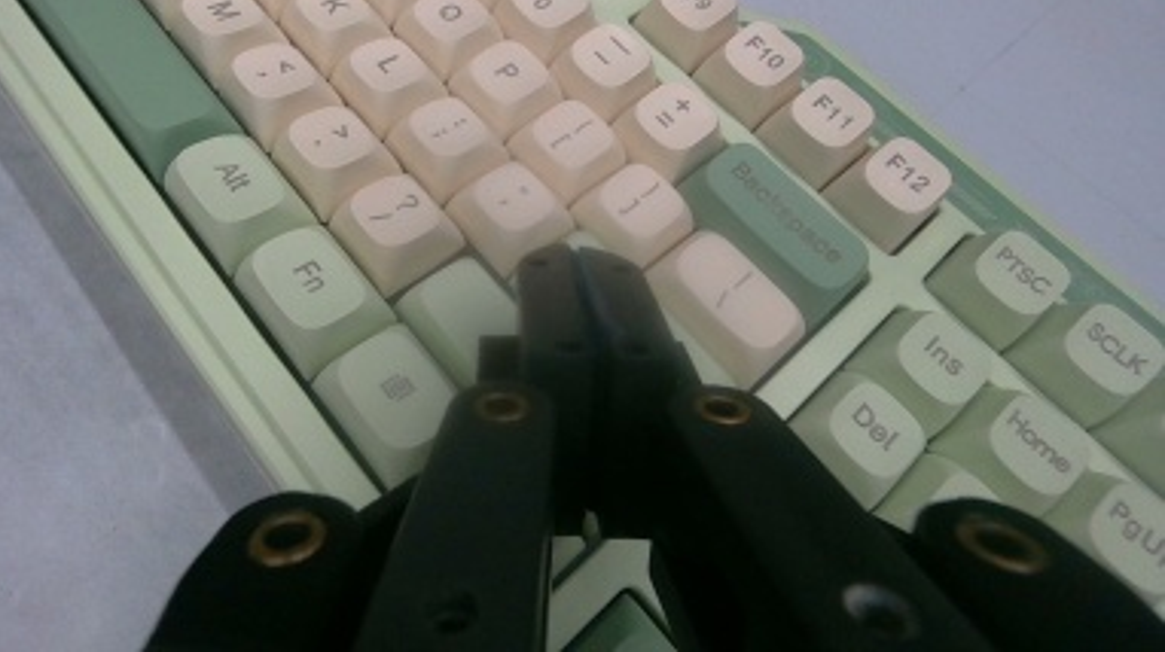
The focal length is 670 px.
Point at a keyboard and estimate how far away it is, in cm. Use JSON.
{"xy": [480, 74], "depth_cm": 13.1}
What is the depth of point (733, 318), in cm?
11.3
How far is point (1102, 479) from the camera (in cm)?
10.8
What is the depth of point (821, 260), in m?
0.119
